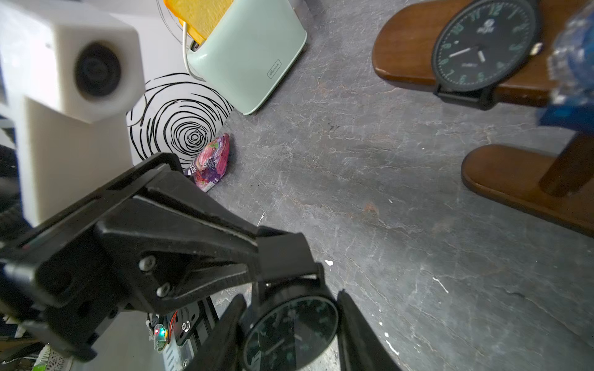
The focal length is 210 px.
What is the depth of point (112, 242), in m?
0.09
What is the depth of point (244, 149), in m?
0.47
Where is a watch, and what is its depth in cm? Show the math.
Pixel: (289, 320)
Opposite edges: (251, 302), (337, 305)
Size in pixels = √((337 - 251)² + (305 - 302)²) = 86 px
Actual size ≈ 3.4 cm
Depth = focal length × actual size / size in pixels = 210 × 3.4 / 86 = 8.3 cm
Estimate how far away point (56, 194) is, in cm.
9.0
